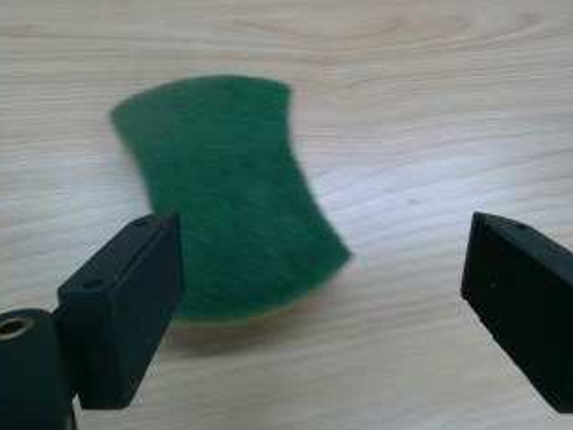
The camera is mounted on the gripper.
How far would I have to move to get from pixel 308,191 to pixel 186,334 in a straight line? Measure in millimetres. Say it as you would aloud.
Seventy-three millimetres
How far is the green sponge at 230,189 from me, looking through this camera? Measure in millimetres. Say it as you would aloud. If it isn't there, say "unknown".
One hundred forty-nine millimetres
